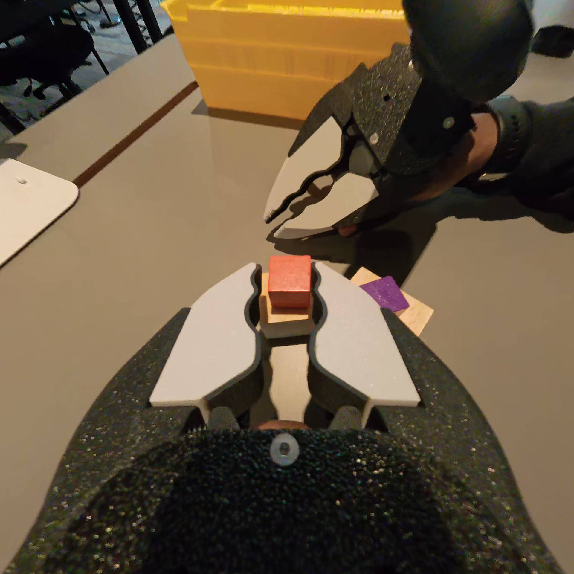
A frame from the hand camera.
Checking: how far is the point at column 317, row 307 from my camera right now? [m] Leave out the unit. 0.104
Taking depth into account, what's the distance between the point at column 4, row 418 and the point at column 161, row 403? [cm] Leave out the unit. 21.7
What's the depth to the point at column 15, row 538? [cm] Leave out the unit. 14.4
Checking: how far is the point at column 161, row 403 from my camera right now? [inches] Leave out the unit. 2.4
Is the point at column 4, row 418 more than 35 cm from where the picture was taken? No
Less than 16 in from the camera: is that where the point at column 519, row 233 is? Yes
